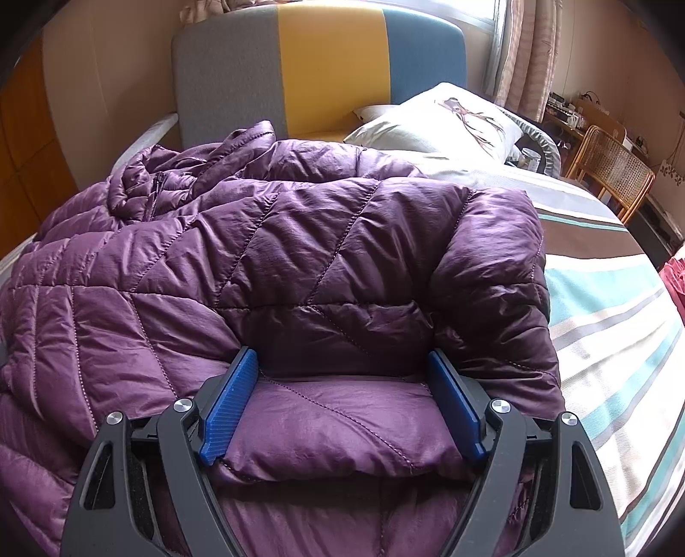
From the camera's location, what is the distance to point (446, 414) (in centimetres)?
7.9

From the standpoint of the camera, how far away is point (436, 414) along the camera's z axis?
0.082 m

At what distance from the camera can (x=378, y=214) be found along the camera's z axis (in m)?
0.102

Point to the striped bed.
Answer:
[620, 342]

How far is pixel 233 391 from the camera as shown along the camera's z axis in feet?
0.266

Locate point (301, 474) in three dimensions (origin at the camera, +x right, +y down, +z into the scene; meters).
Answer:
(-0.012, 0.056, 0.066)

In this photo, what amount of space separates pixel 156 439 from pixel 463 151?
1.968 ft

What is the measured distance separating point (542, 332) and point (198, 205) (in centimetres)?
19.4

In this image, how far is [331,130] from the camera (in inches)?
30.71

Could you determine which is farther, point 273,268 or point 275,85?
point 275,85

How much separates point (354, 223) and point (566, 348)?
147mm

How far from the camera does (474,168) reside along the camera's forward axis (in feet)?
0.775

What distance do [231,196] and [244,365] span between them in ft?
0.346

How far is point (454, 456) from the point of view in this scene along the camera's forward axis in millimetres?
64

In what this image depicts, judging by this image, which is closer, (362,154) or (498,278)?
(498,278)

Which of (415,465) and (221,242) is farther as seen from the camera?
(221,242)

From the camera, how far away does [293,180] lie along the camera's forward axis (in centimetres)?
16.2

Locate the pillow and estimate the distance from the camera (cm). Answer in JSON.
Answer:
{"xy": [445, 120], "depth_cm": 47.8}

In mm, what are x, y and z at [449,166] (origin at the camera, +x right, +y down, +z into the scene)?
(106, -122, 229)
